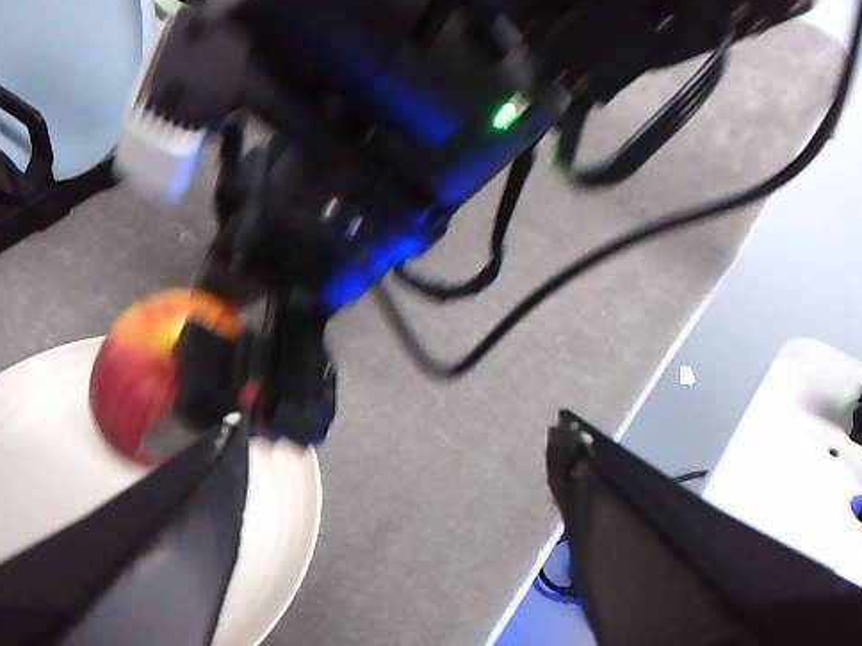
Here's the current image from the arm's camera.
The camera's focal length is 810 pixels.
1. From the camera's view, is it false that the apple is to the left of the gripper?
No.
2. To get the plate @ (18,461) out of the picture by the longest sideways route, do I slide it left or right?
Right.
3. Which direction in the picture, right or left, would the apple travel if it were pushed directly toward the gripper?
Right.
